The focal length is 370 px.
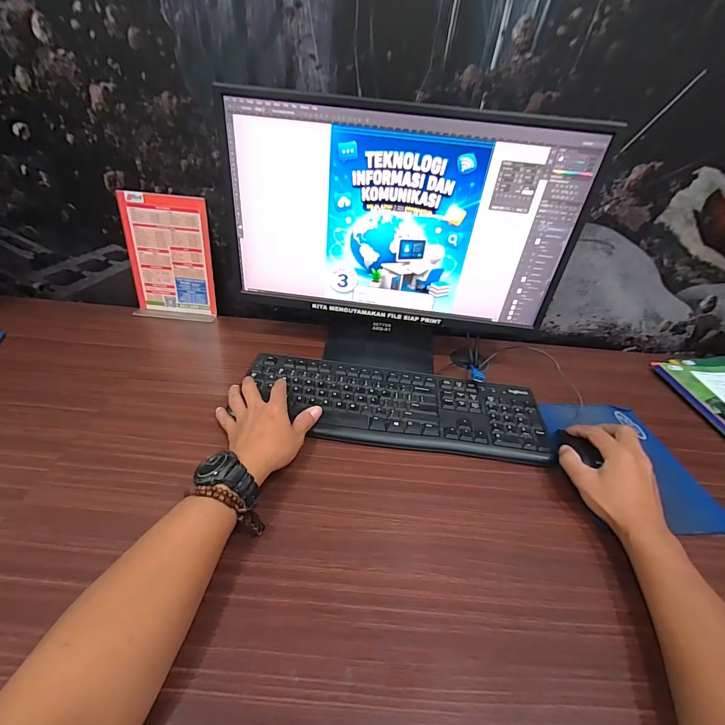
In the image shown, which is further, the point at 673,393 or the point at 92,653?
the point at 673,393

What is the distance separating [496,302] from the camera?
1.931 feet

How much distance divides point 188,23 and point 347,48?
215mm

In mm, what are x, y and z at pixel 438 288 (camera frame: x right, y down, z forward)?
(119, -114, 584)

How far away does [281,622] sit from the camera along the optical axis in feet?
1.028

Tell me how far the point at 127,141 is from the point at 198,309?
286mm

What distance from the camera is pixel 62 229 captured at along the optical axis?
66.0cm

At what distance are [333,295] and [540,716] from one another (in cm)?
53.4

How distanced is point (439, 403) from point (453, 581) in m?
0.240

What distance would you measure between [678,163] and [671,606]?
61.7cm

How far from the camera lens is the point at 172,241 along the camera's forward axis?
0.658 meters

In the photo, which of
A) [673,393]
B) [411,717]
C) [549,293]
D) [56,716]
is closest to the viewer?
[56,716]

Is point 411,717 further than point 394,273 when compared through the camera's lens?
No

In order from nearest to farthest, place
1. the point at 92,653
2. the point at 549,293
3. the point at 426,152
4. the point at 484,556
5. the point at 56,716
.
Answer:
the point at 56,716, the point at 92,653, the point at 484,556, the point at 426,152, the point at 549,293

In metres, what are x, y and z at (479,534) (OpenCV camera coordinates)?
(0.126, 0.187, 0.397)

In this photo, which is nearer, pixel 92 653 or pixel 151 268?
pixel 92 653

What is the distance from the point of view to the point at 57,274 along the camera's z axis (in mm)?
719

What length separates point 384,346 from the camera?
0.659m

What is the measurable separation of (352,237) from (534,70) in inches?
13.06

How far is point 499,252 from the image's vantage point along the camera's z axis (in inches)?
21.58

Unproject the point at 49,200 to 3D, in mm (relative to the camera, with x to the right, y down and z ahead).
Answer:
(-547, -281, 635)

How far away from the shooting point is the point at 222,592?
32.5cm

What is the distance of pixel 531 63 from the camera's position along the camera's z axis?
1.714ft
